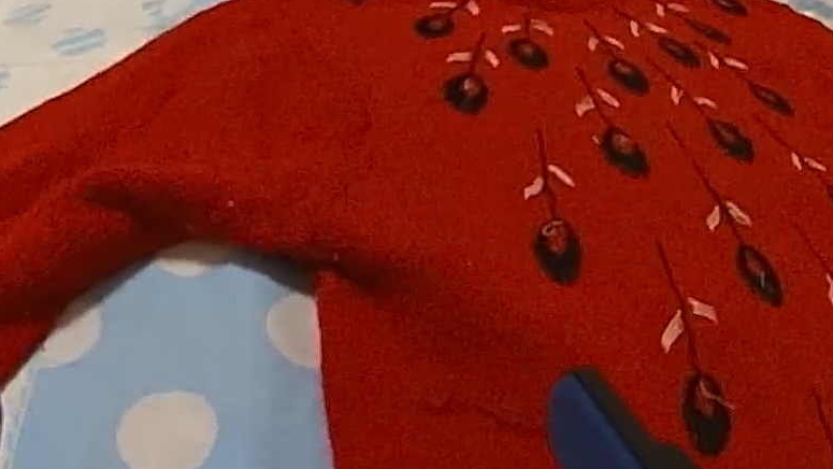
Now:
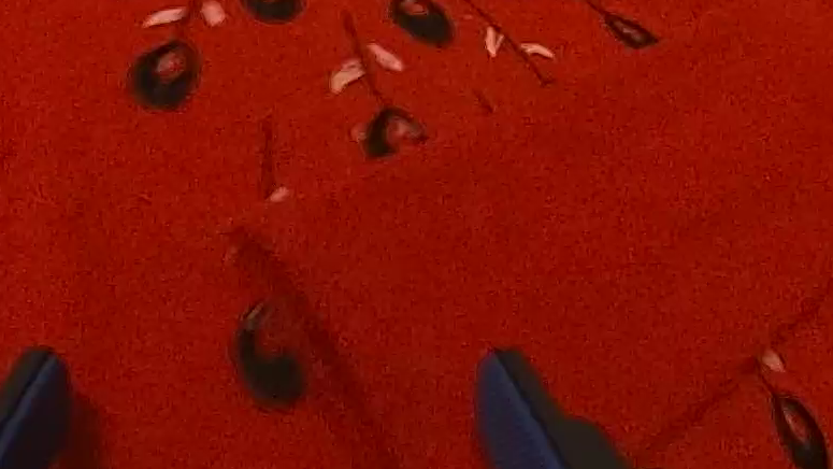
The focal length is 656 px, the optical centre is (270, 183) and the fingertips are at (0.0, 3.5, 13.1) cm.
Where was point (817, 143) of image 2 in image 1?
out of view
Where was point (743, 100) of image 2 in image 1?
out of view
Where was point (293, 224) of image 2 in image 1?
[561, 186]
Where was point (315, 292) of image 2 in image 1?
[578, 226]
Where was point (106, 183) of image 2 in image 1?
[437, 150]
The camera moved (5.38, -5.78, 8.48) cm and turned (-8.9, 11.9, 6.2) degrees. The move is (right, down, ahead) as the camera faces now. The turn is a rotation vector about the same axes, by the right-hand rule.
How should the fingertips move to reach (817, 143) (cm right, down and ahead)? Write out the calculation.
Same point in image 1: out of view, so can't triangulate
Estimated depth ≈ 18.3 cm
Right of the camera ≈ 20.6 cm
Down from the camera ≈ -1.5 cm
From the fingertips = (right, down, depth) - fingertips = (20.6, -1.5, 18.3) - (0.0, 3.5, 13.1) = (20.6, -5.0, 5.2) cm
Between the fingers? no
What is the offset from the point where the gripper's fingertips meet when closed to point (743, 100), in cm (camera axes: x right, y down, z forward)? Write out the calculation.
Same point in image 1: out of view, so can't triangulate
Estimated depth ≈ 19.3 cm
Right of the camera ≈ 17.3 cm
Down from the camera ≈ -3.0 cm
From the fingertips = (right, down, depth) - fingertips = (17.3, -3.0, 19.3) - (0.0, 3.5, 13.1) = (17.3, -6.5, 6.2) cm
Between the fingers? no
